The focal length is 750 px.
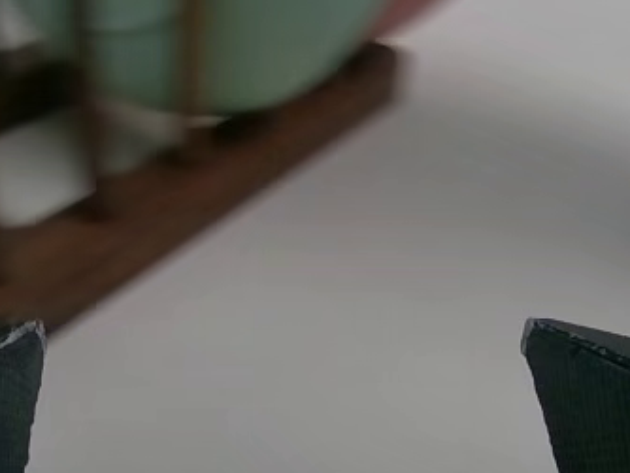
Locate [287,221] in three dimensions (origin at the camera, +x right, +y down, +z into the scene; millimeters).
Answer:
(-9, -5, 240)

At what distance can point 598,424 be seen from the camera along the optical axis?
0.288ft

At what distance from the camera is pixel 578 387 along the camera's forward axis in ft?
0.30

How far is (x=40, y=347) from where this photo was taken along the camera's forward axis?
0.10m

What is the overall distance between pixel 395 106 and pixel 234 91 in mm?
100

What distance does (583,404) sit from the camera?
0.09m

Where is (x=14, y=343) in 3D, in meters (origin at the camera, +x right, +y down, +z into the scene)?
(-0.037, 0.013, 0.087)

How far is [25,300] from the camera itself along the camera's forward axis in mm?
175

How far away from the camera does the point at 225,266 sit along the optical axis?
0.22 meters

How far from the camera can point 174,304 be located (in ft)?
0.67

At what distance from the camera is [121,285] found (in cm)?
20.5

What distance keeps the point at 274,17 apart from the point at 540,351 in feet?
0.43

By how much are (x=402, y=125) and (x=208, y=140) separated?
90 millimetres

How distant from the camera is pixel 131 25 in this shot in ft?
0.72

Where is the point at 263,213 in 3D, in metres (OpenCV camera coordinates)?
(-0.017, -0.007, 0.241)
